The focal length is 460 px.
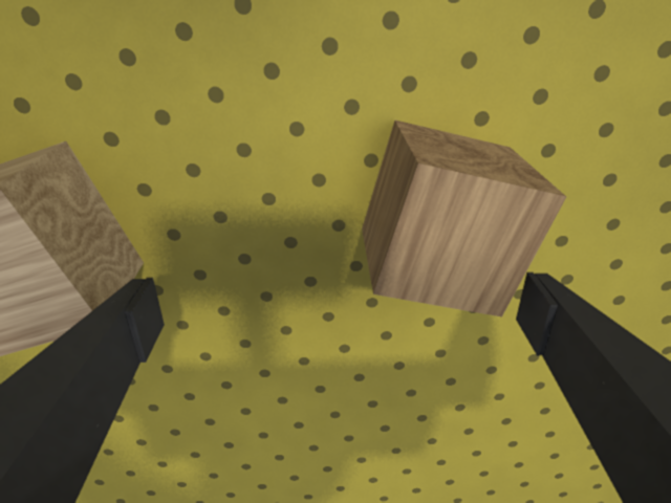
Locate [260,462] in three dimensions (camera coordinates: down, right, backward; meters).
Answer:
(0.105, -0.037, -0.226)

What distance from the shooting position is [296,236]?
0.529 feet

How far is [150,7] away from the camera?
12.4 cm

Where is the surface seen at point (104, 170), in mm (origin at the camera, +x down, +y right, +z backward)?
(-26, -74, -147)

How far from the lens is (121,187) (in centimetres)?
15.0

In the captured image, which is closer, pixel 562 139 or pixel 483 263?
pixel 483 263

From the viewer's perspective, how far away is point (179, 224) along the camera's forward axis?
0.16 metres

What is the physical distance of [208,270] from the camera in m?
0.17

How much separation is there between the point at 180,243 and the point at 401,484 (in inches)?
6.79

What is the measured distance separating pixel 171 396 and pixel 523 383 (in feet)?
0.51

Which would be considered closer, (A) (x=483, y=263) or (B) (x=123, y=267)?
(A) (x=483, y=263)

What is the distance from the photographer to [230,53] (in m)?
0.13

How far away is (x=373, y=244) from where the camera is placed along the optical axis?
137 mm

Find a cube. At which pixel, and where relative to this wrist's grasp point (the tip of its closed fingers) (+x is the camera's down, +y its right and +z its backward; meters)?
[454,220], offset (-0.022, 0.029, 0.023)

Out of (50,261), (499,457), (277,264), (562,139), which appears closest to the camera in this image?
(50,261)

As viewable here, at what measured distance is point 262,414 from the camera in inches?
8.19

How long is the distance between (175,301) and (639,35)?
0.17 meters

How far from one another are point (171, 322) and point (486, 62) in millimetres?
145
